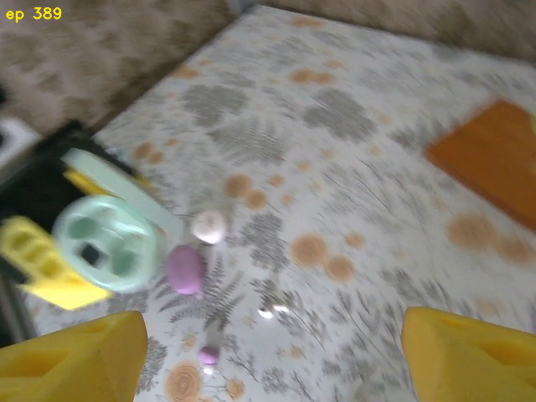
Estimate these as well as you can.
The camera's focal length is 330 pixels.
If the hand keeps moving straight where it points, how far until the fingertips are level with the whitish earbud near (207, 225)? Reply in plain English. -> In the gripper's forward direction, the gap from the tips to the whitish earbud near (207, 225) measures 11.6 inches.
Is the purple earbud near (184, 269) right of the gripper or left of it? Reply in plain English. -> Measured against the claw, the purple earbud near (184, 269) lies left.
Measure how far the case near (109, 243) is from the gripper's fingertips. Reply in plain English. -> The distance from the fingertips to the case near (109, 243) is 4.4 inches.
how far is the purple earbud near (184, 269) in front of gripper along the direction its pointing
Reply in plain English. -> The fingertips would draw even with the purple earbud near (184, 269) after a forward move of 9.7 inches.
